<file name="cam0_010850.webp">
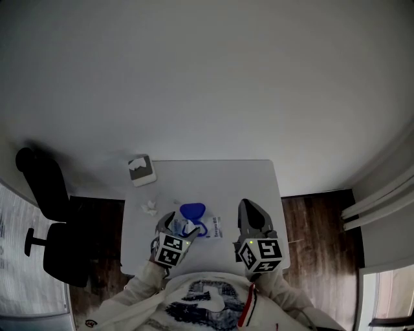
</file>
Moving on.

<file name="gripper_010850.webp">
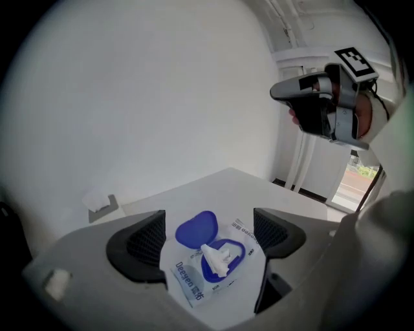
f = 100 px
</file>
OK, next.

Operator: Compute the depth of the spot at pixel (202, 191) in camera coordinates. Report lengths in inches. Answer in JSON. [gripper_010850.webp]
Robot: {"value_in": 17.3}
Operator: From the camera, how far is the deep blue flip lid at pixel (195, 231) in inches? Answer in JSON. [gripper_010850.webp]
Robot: {"value_in": 7.5}
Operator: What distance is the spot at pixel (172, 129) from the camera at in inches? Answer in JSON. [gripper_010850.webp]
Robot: {"value_in": 14.3}
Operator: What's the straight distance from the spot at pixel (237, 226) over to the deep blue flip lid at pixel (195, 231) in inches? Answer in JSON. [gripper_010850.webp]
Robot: {"value_in": 4.7}
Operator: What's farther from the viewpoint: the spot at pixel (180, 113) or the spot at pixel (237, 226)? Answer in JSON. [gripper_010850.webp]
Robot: {"value": "spot at pixel (180, 113)"}
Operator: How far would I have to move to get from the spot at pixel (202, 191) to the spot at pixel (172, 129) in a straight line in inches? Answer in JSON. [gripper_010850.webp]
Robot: {"value_in": 11.9}
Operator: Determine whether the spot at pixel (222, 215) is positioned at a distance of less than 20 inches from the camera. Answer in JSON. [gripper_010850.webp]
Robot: {"value": true}
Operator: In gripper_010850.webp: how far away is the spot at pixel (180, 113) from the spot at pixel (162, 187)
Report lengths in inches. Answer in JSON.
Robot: {"value_in": 12.9}
